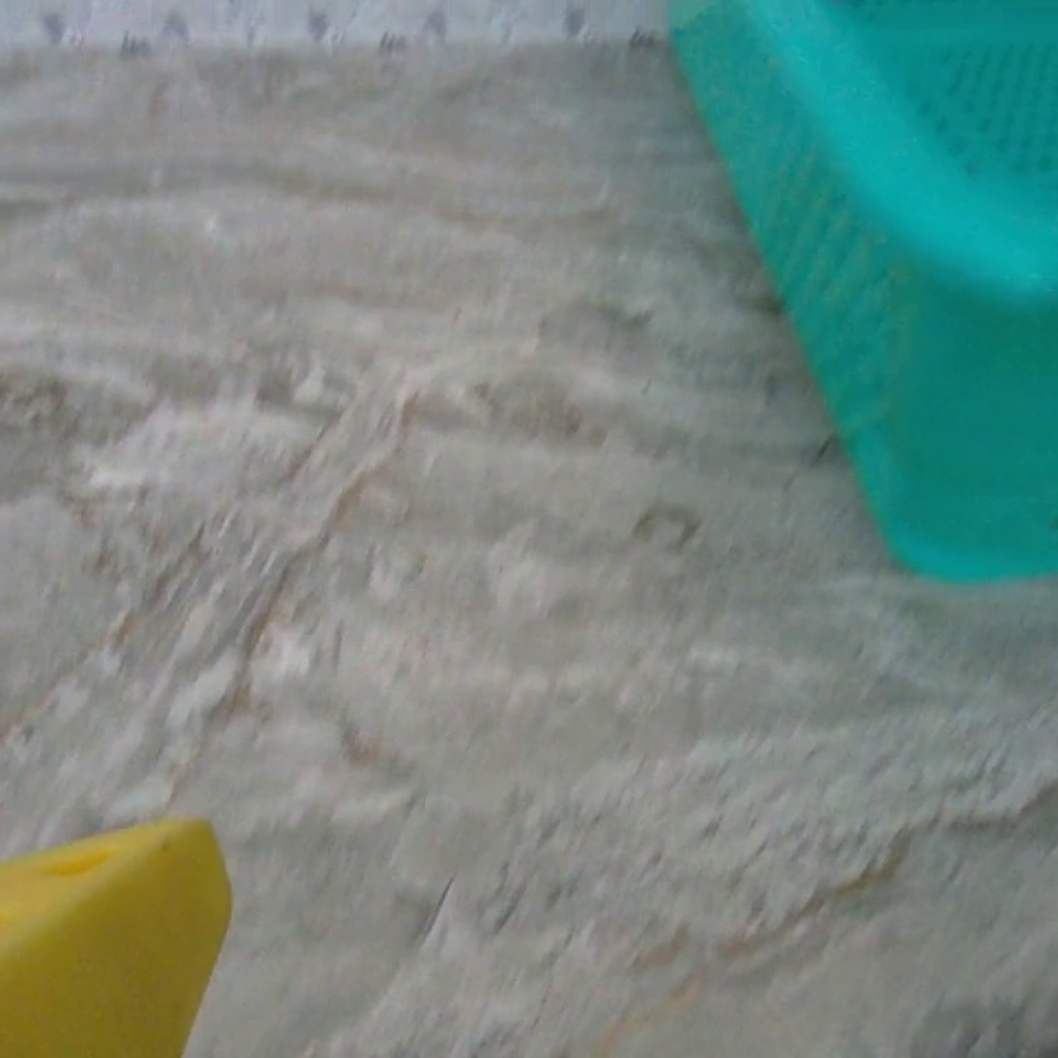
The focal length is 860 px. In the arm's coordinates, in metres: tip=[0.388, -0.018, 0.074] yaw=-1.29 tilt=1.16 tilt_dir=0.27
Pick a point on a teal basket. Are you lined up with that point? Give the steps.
Teal basket: at (1015, 276)
Where the gripper would land if lowered vertically: (645, 991)
Offset right in the picture ~ 0.041 m
Offset up in the picture ~ 0.048 m
Picture right, in the arm's axes = (cos(yaw), sin(yaw)) = (cos(-1.29), sin(-1.29)) = (0.277, -0.961)
Picture up, in the arm's axes = (-sin(yaw), cos(yaw)) = (0.961, 0.277)
Move = offset right * picture right + offset up * picture up = 0.041 * (0.277, -0.961) + 0.048 * (0.961, 0.277) = (0.057, -0.026) m
Goal = tip + move = (0.388, -0.018) + (0.057, -0.026) = (0.445, -0.044) m
Distance to move = sqrt(0.057**2 + (-0.026)**2) = 0.063 m
Lined up (within 0.02 m)? 0.063 >= 0.02, so no
